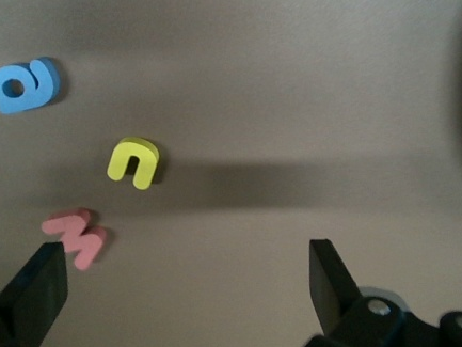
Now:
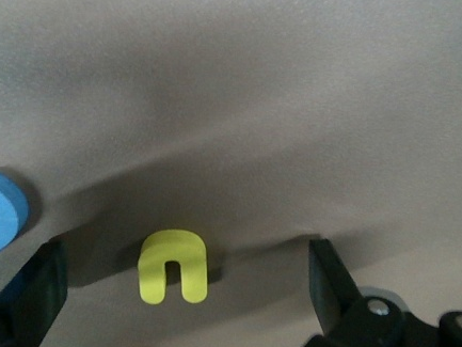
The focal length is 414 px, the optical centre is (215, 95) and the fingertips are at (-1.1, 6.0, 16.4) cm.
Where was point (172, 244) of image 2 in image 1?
[139, 146]
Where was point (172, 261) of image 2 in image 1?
[135, 156]
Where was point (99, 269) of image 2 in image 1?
[88, 145]
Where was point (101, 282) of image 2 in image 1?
[85, 155]
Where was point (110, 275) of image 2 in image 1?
[93, 152]
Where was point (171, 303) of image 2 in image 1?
[123, 185]
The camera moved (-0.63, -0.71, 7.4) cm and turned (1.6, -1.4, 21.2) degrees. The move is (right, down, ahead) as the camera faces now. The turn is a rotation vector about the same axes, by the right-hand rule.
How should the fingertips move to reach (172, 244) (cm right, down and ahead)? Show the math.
Match in image 1: (139, 146)
Lens distortion: small
Without the rotation = (139, 146) rotated by (-1.6, 1.4, -21.2) degrees = (175, 180)
Shift in y = 180 - 244 = -64 px
Pixels from centre = 180 - 95 = 85 px
Depth = (focal length * move down - pixels from centre * move ahead) / shift = (414 * (-0.71) - 85 * 7.4) / (-64) = (-293.94 - 629) / (-64) = -922.94 / (-64) = 14.4 cm
Right of the camera = (x - centre x) * depth / focal length = (172 - 215) * 14.4 / 414 = -1.5 cm
Down from the camera = (y - centre y) * depth / focal length = (244 - 95) * 14.4 / 414 = 5.2 cm
From the fingertips = (right, down, depth) - fingertips = (-1.5, 5.2, 14.4) - (-1.1, 6.0, 16.4) = (-0.4, -0.8, -2.0) cm
Is that point where the fingertips would close? yes
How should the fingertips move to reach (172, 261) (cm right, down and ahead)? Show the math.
Match in image 1: (135, 156)
Lens distortion: small
Without the rotation = (135, 156) rotated by (-1.6, 1.4, -21.2) degrees = (174, 190)
Shift in y = 190 - 261 = -71 px
Pixels from centre = 190 - 95 = 95 px
Depth = (focal length * move down - pixels from centre * move ahead) / shift = (414 * (-0.71) - 95 * 7.4) / (-71) = (-293.94 - 703) / (-71) = -996.94 / (-71) = 14.0 cm
Right of the camera = (x - centre x) * depth / focal length = (172 - 215) * 14.0 / 414 = -1.5 cm
Down from the camera = (y - centre y) * depth / focal length = (261 - 95) * 14.0 / 414 = 5.6 cm
From the fingertips = (right, down, depth) - fingertips = (-1.5, 5.6, 14.0) - (-1.1, 6.0, 16.4) = (-0.4, -0.4, -2.4) cm
Is that point where the fingertips would close? yes
